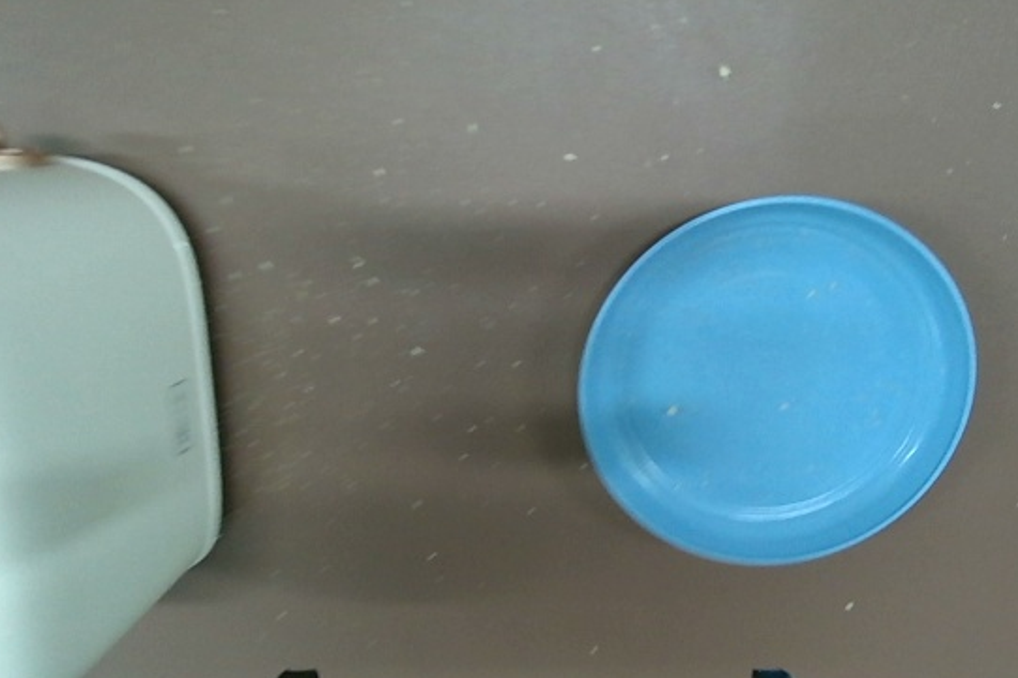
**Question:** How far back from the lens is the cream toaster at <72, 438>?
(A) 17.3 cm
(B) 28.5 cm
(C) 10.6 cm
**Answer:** B

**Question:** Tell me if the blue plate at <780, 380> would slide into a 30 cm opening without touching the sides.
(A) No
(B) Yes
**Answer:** B

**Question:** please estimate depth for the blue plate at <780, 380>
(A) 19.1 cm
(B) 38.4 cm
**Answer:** B

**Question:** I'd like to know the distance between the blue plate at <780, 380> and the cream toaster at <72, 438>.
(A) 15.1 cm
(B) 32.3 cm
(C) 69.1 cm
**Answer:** B

